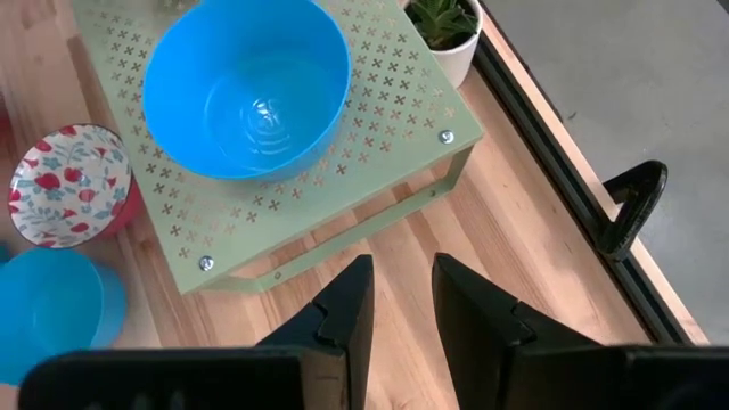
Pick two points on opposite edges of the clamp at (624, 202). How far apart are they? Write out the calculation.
Actual span ≈ 9.4 cm
Opposite edges: (599, 248), (649, 160)
Span in pixels = √((649 − 599)² + (248 − 160)²) = 101 px
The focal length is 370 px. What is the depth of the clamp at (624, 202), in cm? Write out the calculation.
Distance from the camera = focal length × actual span ÷ span in pixels = 370 × 9.4 ÷ 101 = 34.4 cm
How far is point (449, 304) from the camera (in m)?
0.086
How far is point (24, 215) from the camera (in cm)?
34.4
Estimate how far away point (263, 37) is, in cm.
24.1
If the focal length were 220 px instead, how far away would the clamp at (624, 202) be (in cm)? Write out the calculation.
Distance from the camera = focal length × actual span ÷ span in pixels = 220 × 9.4 ÷ 101 = 20.5 cm
